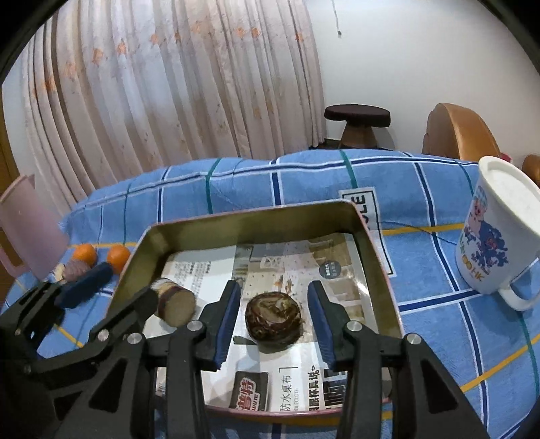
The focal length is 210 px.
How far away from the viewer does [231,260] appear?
0.651ft

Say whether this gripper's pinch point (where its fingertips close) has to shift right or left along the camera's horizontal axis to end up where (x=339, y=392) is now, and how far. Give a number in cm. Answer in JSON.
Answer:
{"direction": "right", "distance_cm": 3.9}

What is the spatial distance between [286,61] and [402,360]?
204.8cm

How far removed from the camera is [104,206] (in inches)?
10.70

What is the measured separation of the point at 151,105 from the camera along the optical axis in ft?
2.757

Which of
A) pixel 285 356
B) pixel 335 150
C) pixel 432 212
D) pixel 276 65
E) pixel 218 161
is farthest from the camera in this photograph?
pixel 276 65

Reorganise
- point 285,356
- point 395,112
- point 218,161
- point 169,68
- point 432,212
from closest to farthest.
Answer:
point 285,356 < point 432,212 < point 218,161 < point 169,68 < point 395,112

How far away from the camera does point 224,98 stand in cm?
110.6

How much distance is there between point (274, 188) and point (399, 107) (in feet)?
7.470

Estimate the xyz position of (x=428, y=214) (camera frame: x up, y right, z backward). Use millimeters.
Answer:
(18, 159, -167)

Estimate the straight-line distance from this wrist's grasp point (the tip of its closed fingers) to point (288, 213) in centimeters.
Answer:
7.2

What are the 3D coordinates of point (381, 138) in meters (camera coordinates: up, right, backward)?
(1.050, 1.220, -1.905)

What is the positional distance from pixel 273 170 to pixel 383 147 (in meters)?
2.342

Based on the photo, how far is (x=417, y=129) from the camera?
1592 mm

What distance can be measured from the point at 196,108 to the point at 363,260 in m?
1.288

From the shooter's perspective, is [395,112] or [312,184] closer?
[312,184]

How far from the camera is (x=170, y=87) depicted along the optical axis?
842 millimetres

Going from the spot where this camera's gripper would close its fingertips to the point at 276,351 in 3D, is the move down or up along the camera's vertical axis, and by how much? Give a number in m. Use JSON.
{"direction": "down", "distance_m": 0.046}

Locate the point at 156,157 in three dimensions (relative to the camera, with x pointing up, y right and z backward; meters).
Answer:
(0.418, -0.650, -0.977)

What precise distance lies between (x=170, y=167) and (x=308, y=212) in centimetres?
21.0

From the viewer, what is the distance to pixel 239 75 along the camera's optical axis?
112.4 centimetres

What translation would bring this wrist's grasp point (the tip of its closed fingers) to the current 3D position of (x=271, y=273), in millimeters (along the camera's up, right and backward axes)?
(0, -1, -52)

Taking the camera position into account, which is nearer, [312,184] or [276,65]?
[312,184]

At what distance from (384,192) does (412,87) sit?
2.223 meters

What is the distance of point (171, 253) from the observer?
0.708 ft

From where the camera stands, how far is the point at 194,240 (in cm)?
20.4

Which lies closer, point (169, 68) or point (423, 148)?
point (169, 68)
